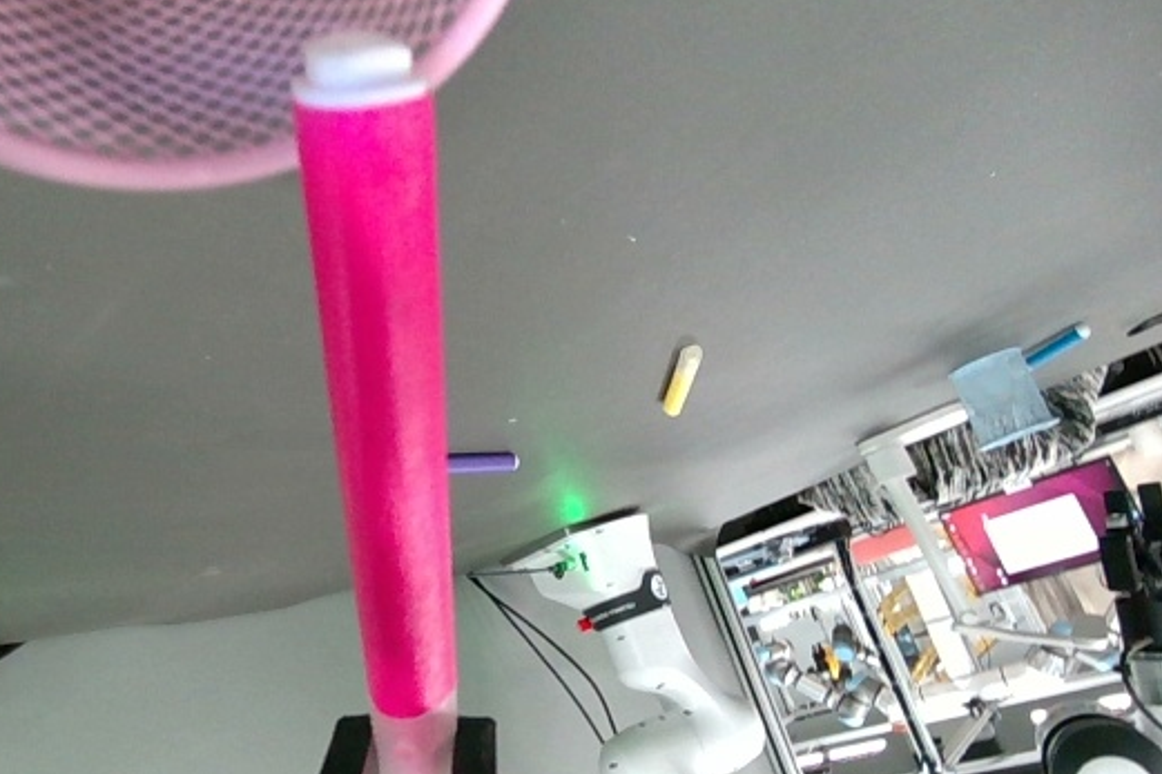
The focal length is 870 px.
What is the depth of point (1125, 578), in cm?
97.5
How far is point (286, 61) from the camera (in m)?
0.142
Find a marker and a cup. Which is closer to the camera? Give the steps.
Marker: at (382, 380), depth: about 9.4 cm
Cup: at (90, 68), depth: about 13.3 cm
Comparison: 9.4 < 13.3
Closer to the camera: marker
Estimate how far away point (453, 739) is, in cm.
14.9
